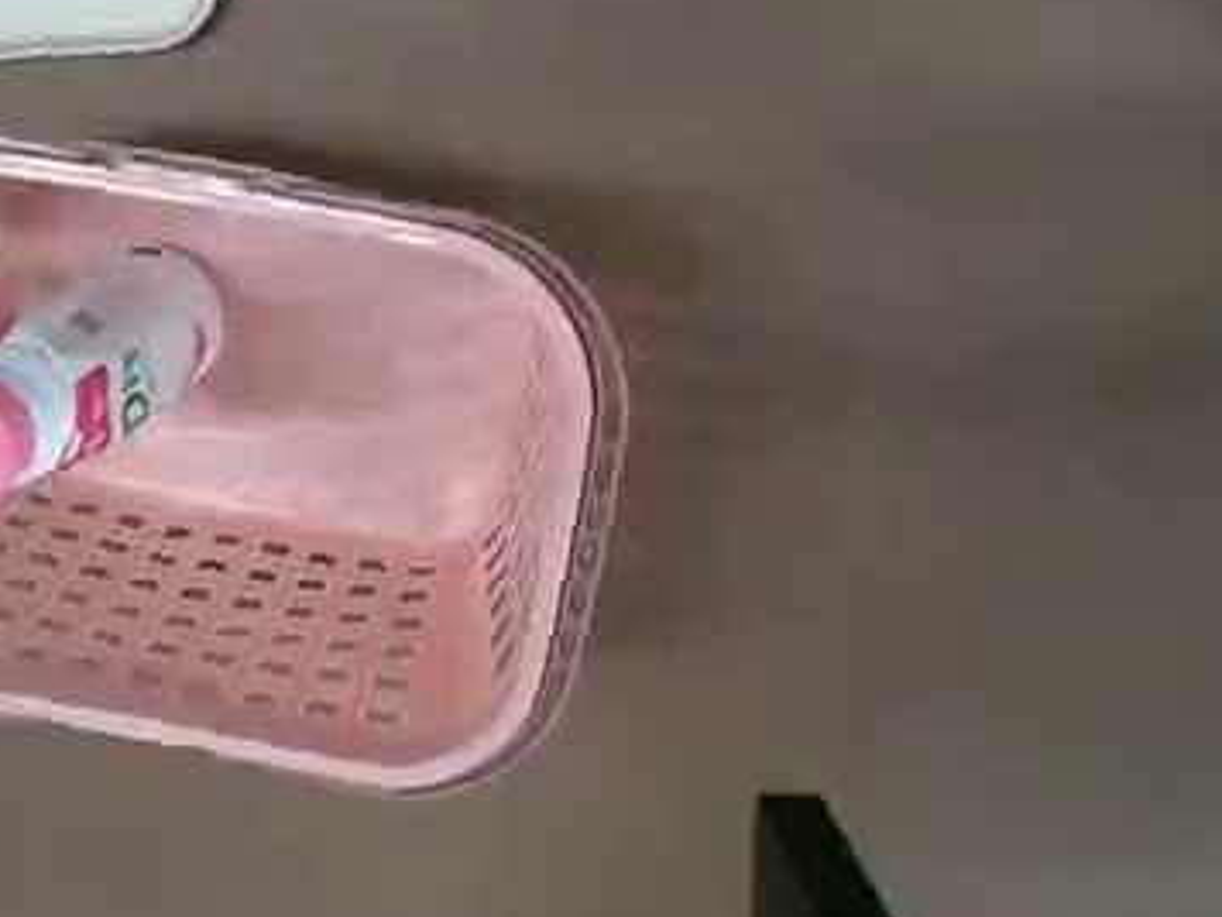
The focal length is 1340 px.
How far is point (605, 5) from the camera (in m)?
0.548
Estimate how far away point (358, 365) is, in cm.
58.5
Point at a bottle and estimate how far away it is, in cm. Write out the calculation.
Location: (104, 352)
Opposite edges: (18, 325), (101, 450)
Apparent size = √((101 - 18)² + (450 - 325)²) = 150 px
Physical size ≈ 5.0 cm
Distance from the camera = focal length × physical size / apparent size = 1340 × 5.0 / 150 = 44.7 cm
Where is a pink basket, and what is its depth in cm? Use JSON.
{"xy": [334, 568], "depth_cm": 58.2}
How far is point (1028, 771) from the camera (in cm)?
61.0
